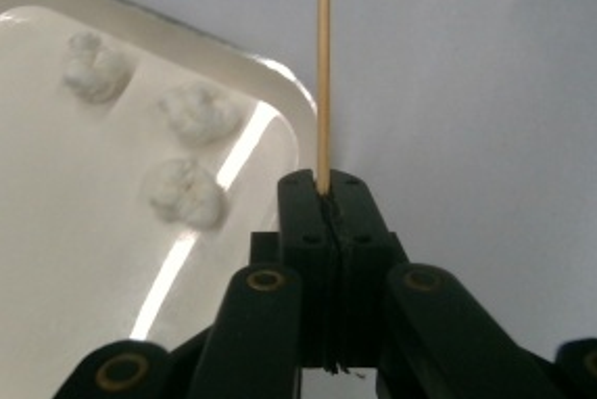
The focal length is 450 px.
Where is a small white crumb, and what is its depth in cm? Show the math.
Pixel: (199, 109)
Edge pixels: (171, 125), (226, 98)
Apparent span = √((226 − 171)² + (125 − 98)²) = 61 px
Physical span ≈ 2.0 cm
Depth = focal length × physical span ÷ apparent span = 450 × 2.0 ÷ 61 = 14.8 cm
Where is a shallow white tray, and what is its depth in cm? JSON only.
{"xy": [11, 262], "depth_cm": 15.6}
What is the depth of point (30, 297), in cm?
15.4
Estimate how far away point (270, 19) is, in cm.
17.0
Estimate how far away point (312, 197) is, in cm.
9.6
